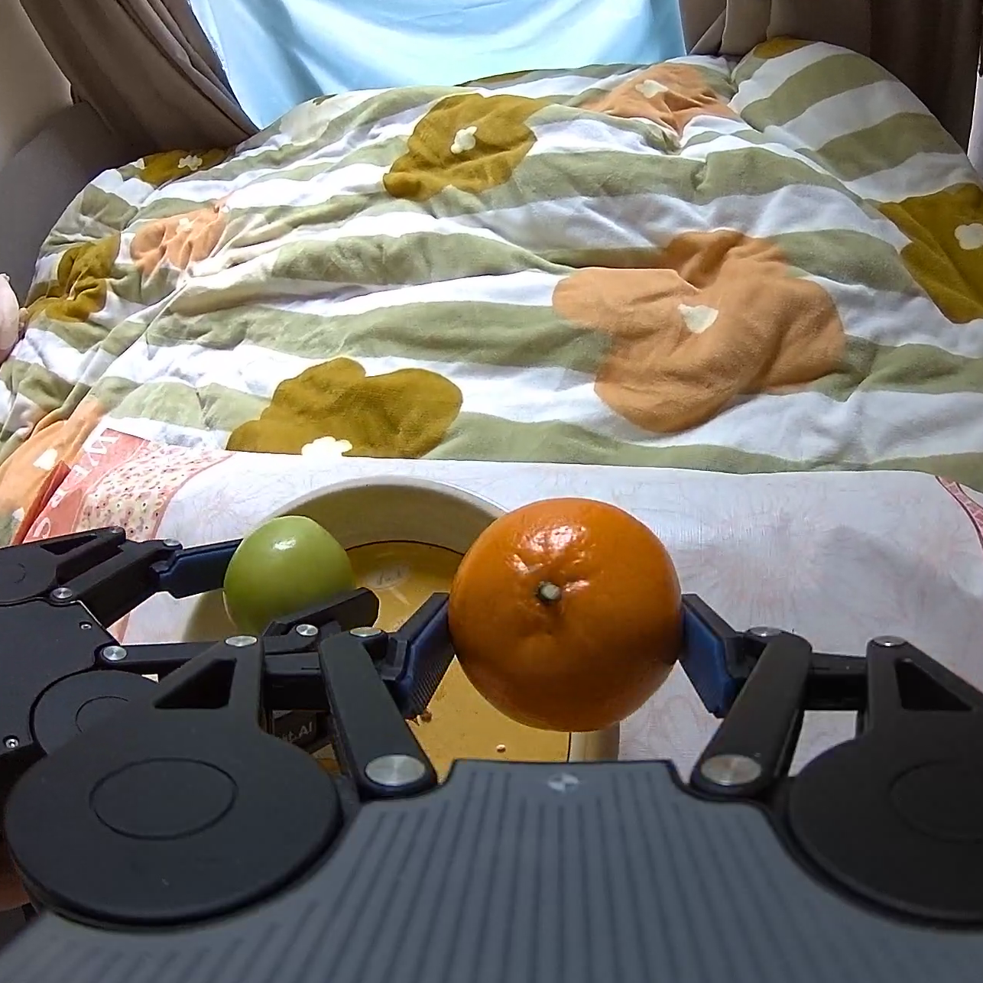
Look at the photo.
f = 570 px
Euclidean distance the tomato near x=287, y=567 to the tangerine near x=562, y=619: 10.2 centimetres
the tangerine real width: 5.0 centimetres
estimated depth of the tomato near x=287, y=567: 16.4 centimetres
